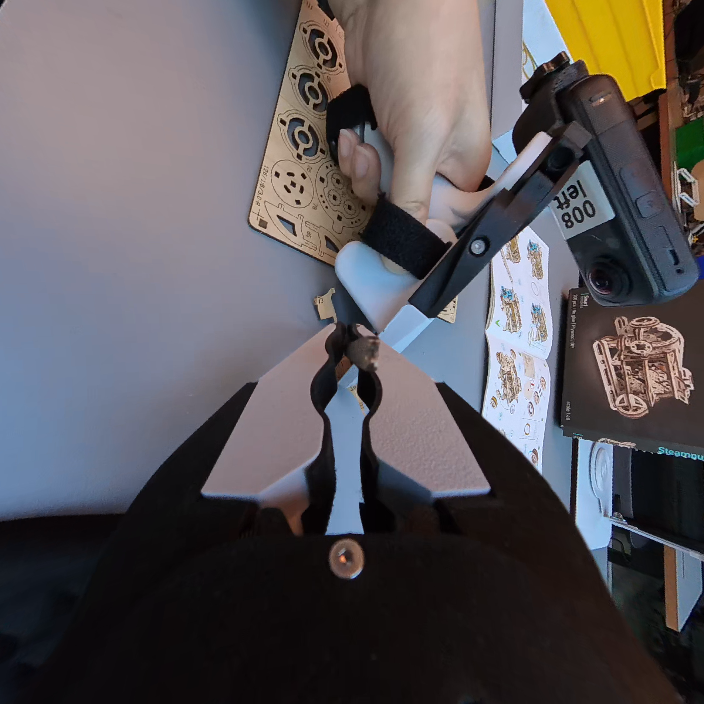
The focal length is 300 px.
In terms of depth, which comes first from the camera: the surface at (34, 164) or the surface at (701, 428)? The surface at (34, 164)
depth from camera for the surface at (82, 70) Roughly 117 millimeters
Could you work out the distance between the surface at (34, 164) and the surface at (701, 428)? Roughly 523 millimeters
What's the depth to the surface at (349, 334)? Roughly 128 millimeters
Find the distance between the surface at (411, 142) and the camera. Roughly 126 millimeters
distance from camera to the surface at (102, 129)? Roughly 120 millimeters
distance from camera to the surface at (527, 188)? Roughly 122 millimeters
